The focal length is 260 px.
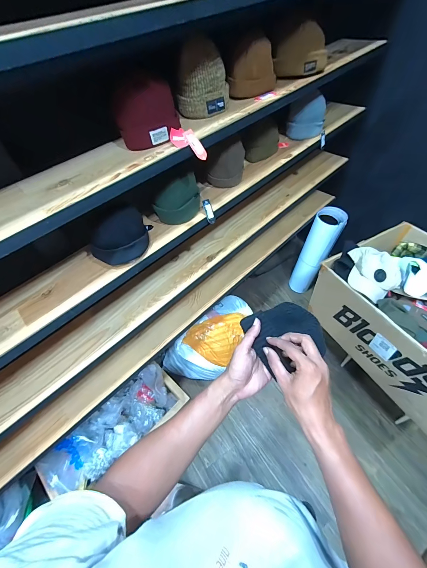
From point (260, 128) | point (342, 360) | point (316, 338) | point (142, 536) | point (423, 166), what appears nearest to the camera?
point (142, 536)

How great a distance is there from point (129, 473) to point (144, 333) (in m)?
0.699

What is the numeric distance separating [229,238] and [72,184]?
62.5 centimetres

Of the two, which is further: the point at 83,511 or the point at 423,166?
the point at 423,166

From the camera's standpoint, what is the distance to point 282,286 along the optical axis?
6.122ft

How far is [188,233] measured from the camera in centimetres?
78.1

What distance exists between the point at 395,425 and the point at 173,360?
3.839 ft

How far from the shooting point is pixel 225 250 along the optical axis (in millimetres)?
1011

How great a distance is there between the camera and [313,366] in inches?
15.21

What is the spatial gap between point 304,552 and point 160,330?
0.825 metres

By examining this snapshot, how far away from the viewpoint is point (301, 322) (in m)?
0.481

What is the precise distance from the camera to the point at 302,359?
0.398 m

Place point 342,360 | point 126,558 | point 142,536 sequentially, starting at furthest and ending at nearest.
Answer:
point 342,360, point 142,536, point 126,558

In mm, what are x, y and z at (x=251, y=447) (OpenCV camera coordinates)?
(190, 822, 1314)

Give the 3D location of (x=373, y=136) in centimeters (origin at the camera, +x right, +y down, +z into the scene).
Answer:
(81.8, -75.4, 133.5)

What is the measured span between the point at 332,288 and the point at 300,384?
33.01 inches

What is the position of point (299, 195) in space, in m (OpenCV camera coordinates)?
(0.387, -0.396, 1.170)

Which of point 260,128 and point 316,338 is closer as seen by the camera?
point 316,338

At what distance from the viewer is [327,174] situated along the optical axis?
51.41 inches

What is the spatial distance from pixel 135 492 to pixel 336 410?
1.393m

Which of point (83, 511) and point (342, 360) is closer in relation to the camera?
point (83, 511)

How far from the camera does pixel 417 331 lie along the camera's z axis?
0.886 meters

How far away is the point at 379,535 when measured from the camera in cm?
30.4
